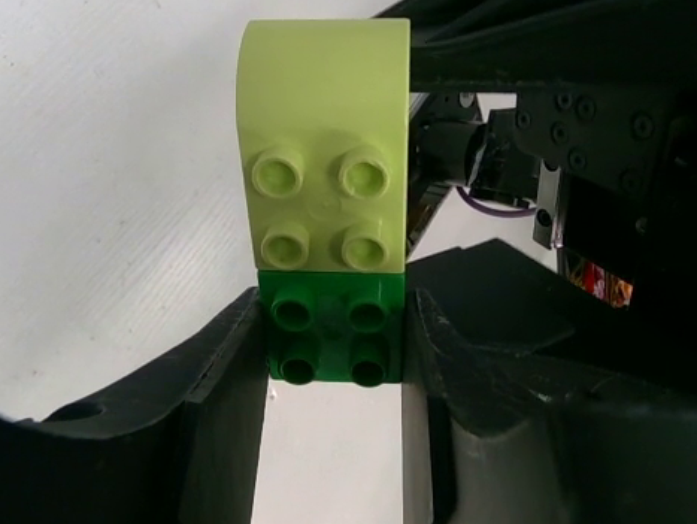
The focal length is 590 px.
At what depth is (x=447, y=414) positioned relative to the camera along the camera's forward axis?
74 mm

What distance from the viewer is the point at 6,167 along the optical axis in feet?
0.941

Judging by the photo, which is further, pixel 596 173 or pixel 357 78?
pixel 596 173

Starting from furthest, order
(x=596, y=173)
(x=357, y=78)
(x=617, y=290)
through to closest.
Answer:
(x=617, y=290) → (x=596, y=173) → (x=357, y=78)

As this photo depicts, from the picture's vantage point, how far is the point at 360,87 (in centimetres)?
10.3

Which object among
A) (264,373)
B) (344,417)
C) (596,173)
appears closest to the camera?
(264,373)

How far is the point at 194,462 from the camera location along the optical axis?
0.258 ft

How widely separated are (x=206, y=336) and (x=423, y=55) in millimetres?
70

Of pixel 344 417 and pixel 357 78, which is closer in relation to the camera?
pixel 357 78

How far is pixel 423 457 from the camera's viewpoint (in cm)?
8.0

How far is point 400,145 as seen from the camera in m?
0.107

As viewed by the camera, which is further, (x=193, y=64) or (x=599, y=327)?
(x=193, y=64)

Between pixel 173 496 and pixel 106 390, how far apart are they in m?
0.024

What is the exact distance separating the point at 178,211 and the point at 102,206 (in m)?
0.052

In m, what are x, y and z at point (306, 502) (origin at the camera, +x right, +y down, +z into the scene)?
(-0.040, 0.231, 0.571)

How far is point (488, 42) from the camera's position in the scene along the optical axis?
11.2 centimetres

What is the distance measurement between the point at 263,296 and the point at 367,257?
0.98 inches

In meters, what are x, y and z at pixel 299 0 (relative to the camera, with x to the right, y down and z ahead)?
(-0.035, -0.186, 0.406)

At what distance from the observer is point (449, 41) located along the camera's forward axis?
0.118 meters

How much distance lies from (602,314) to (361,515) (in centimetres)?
57.7

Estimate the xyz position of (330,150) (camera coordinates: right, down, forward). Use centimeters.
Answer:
(-0.3, -2.1, 10.7)

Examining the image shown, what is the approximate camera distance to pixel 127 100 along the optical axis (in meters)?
0.327

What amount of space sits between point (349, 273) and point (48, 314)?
0.262m
